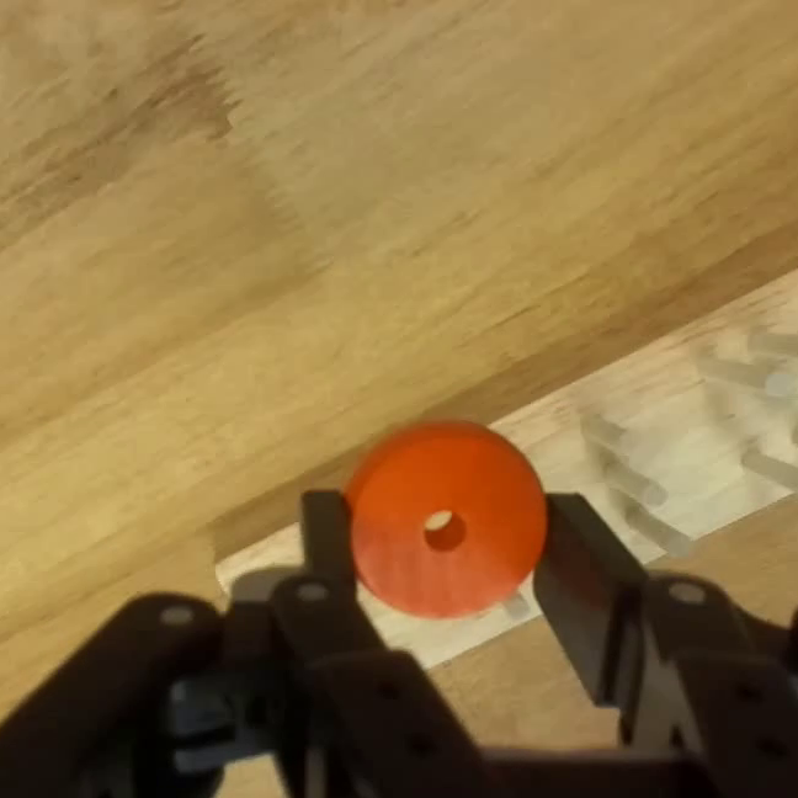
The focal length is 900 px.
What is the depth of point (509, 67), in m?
0.235
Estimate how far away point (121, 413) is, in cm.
25.1
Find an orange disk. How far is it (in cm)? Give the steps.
Pixel: (447, 500)
Endpoints: (437, 423), (460, 616)
Size in pixels = √((460 − 437)² + (616 − 423)²) = 194 px
True size ≈ 3.6 cm
Depth = focal length × true size / size in pixels = 900 × 3.6 / 194 = 16.7 cm
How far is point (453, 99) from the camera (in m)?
0.236
